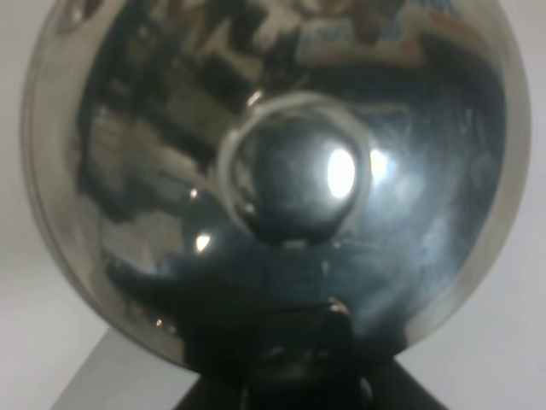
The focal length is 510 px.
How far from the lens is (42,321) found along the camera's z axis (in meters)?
0.265

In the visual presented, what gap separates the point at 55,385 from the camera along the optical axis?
0.314m

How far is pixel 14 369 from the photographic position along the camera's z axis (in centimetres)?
27.2

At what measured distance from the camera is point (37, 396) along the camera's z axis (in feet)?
1.007

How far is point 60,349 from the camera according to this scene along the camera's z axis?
11.63 inches

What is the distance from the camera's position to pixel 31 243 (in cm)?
22.5
